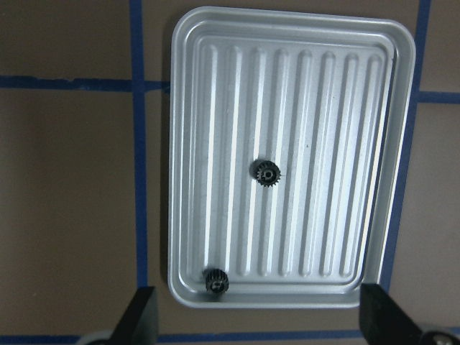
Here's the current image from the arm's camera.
**Would rotating the camera to the right push the metal tray @ <300, 91> further from the centre of view?
(A) yes (B) no**
(B)

**If the metal tray @ <300, 91> were slid straight up to the top edge of the photo, would it still be in the left half?
(A) yes (B) no**
(B)

